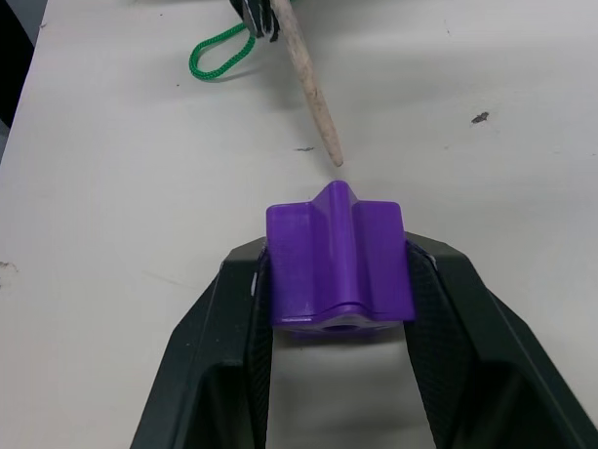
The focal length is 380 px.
Checking: how far is the surface at (393,216) from my camera right now (centimetres)? Estimated at 8.8 centimeters.
How far is the surface at (256,343) from me, looking through this camera (centimetres)? Around 6.6 centimeters.
How far from the camera would you say the surface at (301,230) is (centimetres)? I'd say 8.6 centimeters.
From the surface at (588,350), how far is the surface at (288,423) (centimetres)? Just about 7.1 centimeters.
